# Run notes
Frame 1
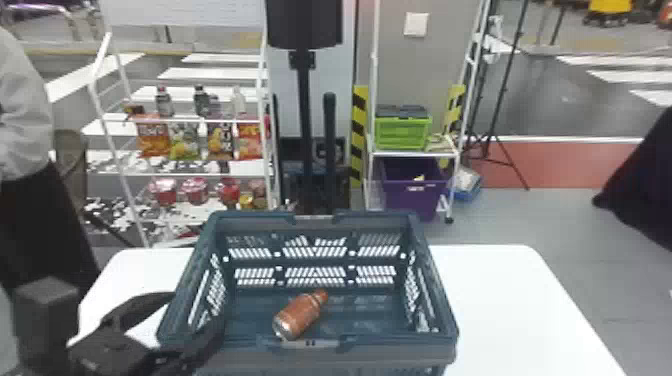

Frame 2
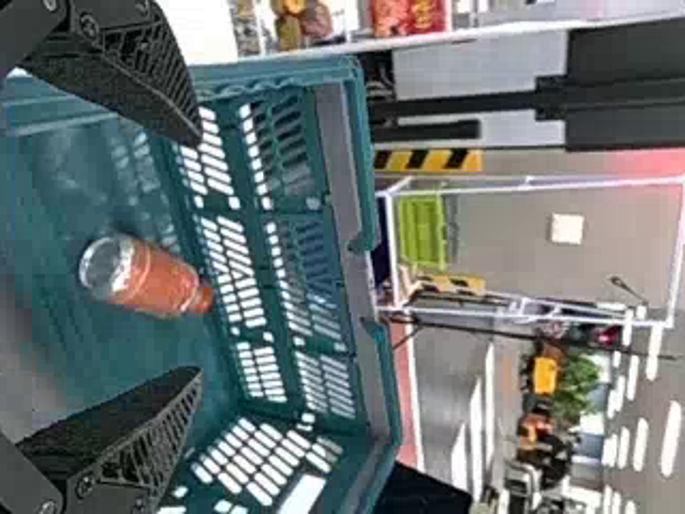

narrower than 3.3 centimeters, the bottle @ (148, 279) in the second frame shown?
No
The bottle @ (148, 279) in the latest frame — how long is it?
Approximately 13.9 centimeters
